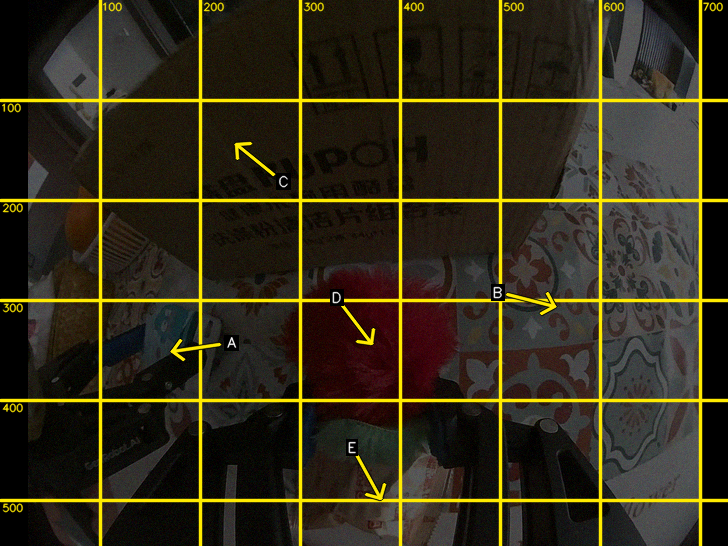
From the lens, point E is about 0.089 meters away.
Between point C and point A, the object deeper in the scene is point A.
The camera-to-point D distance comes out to 0.080 meters.
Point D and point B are 0.128 meters apart.
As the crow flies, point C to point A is 0.136 meters.
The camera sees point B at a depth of 0.133 meters.
